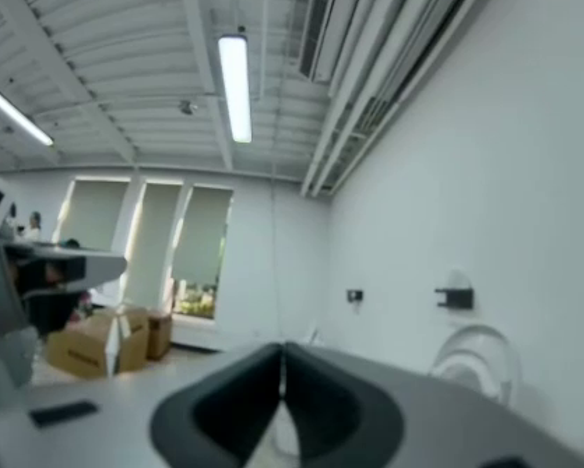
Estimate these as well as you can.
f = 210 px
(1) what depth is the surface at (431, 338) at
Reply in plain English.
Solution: Approximately 95 cm.
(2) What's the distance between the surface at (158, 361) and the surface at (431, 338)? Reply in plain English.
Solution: About 261 cm apart.
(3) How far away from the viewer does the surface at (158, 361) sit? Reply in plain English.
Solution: Approximately 190 cm.
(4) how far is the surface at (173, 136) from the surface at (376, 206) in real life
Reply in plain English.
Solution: Roughly 274 cm.
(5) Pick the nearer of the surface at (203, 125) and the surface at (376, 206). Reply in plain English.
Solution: It's the surface at (376, 206).
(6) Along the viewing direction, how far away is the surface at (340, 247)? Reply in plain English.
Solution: The depth is 268 cm.
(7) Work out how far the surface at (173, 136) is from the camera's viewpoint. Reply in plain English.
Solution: That's 253 cm.
